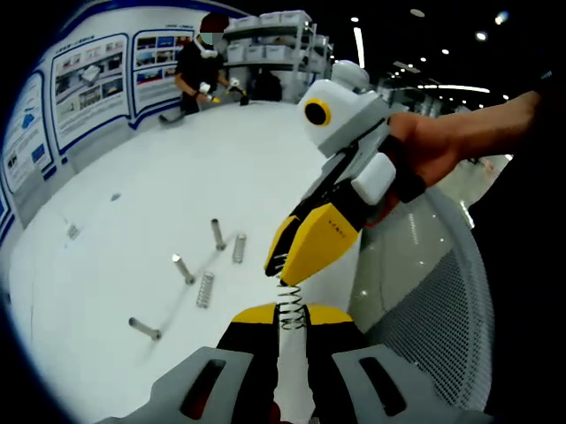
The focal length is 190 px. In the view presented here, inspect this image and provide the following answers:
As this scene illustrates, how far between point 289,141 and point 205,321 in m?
0.647

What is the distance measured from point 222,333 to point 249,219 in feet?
0.686

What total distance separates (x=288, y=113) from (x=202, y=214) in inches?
42.14

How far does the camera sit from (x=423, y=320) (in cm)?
15.4

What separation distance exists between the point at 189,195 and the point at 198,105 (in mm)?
1220

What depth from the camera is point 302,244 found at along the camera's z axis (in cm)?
9.9

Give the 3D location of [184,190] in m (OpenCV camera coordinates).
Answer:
(-0.242, -0.062, 0.395)

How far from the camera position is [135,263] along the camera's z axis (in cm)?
23.6

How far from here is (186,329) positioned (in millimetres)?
184

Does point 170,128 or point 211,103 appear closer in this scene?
point 170,128

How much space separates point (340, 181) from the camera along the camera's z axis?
115mm

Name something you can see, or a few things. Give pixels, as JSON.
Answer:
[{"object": "spring", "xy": [290, 299]}]

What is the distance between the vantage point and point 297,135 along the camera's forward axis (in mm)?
751

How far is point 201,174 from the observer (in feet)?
1.483

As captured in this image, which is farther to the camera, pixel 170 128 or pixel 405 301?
pixel 170 128

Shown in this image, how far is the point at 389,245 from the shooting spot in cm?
28.9

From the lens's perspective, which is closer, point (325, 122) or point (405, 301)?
point (325, 122)

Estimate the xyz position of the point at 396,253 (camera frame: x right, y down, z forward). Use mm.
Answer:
(180, 62, 266)
